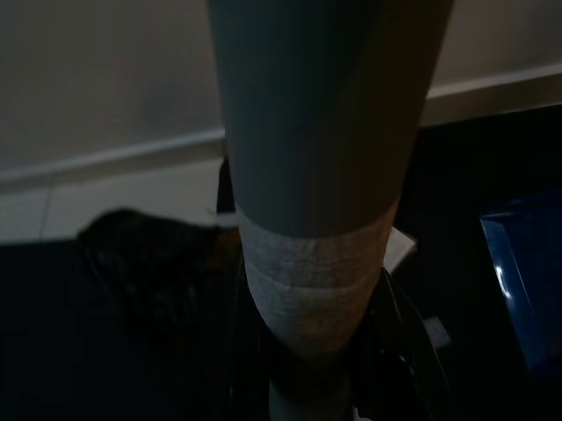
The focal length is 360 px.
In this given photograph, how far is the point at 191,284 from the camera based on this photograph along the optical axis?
66.6cm

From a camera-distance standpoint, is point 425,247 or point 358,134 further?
point 425,247

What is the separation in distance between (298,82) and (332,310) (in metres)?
0.037

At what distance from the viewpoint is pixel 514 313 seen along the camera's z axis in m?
0.540

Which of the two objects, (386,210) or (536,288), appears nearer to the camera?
(386,210)

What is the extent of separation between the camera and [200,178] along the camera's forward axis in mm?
803

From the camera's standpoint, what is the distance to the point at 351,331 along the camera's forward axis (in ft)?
0.218

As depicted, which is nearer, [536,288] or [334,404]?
[334,404]

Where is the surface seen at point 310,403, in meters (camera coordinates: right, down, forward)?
(0.006, 0.043, 0.079)

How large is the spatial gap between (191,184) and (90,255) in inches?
9.96

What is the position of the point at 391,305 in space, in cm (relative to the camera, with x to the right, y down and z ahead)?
(2.1, 1.8, 6.9)

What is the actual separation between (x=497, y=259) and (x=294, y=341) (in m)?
0.608

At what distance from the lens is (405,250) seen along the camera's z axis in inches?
23.65

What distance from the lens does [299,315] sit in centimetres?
6.0

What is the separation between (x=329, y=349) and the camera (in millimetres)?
67

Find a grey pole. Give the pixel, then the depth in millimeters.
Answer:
(320, 158), 50 millimeters

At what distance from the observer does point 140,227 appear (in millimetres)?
739
